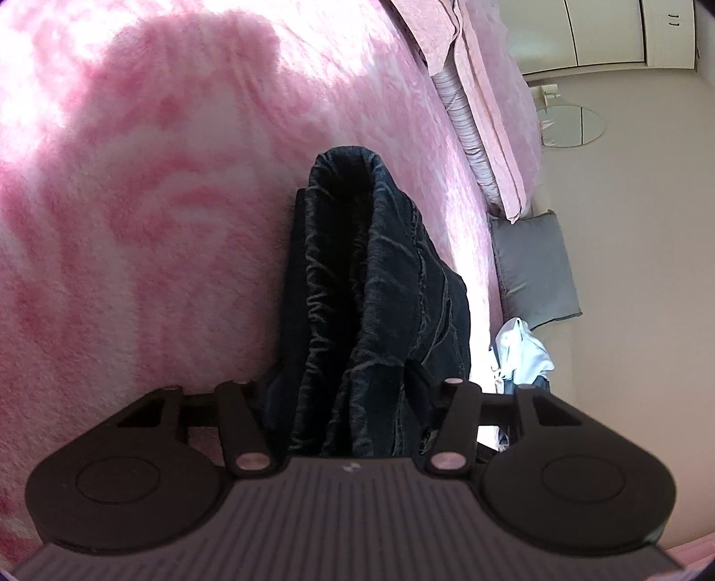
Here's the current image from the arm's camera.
### Could you work out the distance between the pink floral blanket @ <157, 201> and the spot at <583, 69>?
A: 281.0 centimetres
B: 186.7 centimetres
A

### Tell me how far into the scene the white garment @ <519, 349> sits, measured from the camera.
A: 25.1 centimetres
B: 77.0 centimetres
C: 44.0 centimetres
B

### How far away does the spot at <583, 69> sit from the point where this was shot?
A: 73.9 centimetres
B: 160.2 centimetres
B

### Along the viewing direction, how far away is the grey cushion @ <532, 268>?
A: 100.5 centimetres
B: 47.2 centimetres
A

### Range to the pink floral blanket @ <157, 201>?
A: 22.6 centimetres
B: 10.4 centimetres
B

### Is the spot at <265, 214> less than 8 centimetres from the camera?
A: No
B: Yes
A

### distance from camera to the spot at <617, 297>?
A: 114.5 centimetres
B: 60.3 centimetres
A

### How far into the scene is the spot at <398, 561>, counting from the camera?
A: 3.6 centimetres
B: 7.0 centimetres
A

